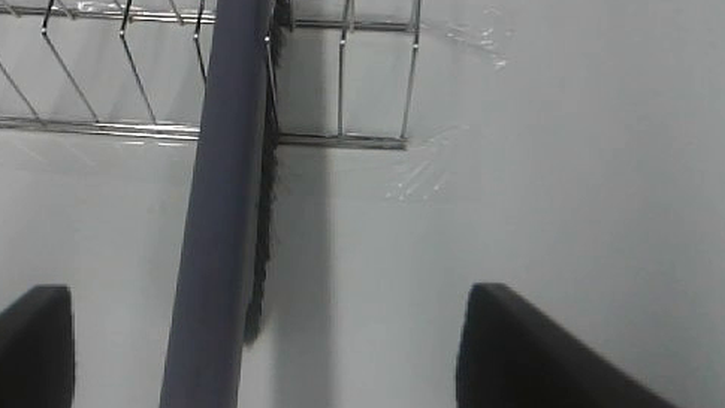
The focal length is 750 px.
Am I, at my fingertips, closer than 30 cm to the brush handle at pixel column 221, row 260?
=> yes
